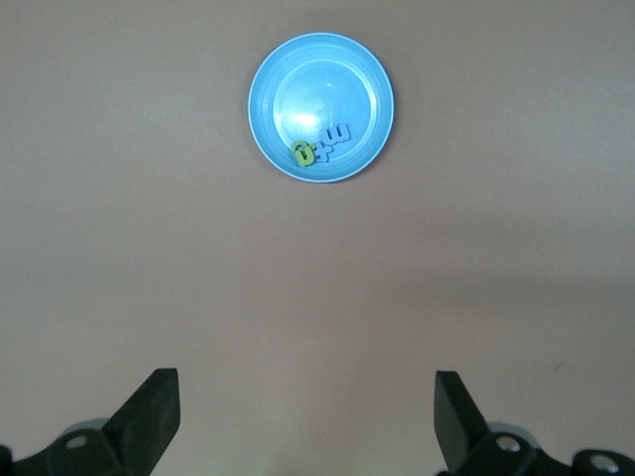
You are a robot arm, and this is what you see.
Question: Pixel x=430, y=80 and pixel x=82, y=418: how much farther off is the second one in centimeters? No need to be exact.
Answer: 14

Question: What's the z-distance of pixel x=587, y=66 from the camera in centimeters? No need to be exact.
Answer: 57

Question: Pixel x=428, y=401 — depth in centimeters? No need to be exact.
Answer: 67

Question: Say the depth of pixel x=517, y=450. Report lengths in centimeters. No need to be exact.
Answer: 10

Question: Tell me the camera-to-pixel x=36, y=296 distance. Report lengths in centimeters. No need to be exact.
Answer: 70

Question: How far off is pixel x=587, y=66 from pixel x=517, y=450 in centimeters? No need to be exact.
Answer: 63

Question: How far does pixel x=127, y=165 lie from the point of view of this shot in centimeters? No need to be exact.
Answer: 65

